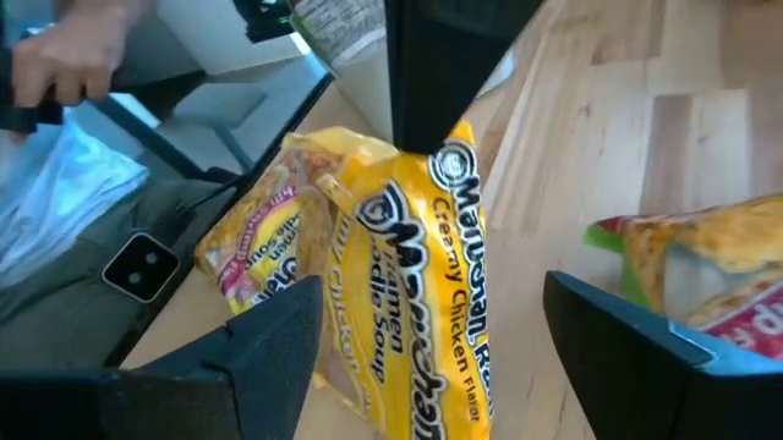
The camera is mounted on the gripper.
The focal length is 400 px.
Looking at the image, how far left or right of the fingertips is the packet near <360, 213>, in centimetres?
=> 2.4cm to the left, more or less.
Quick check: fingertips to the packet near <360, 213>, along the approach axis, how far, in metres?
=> Around 0.030m to go.
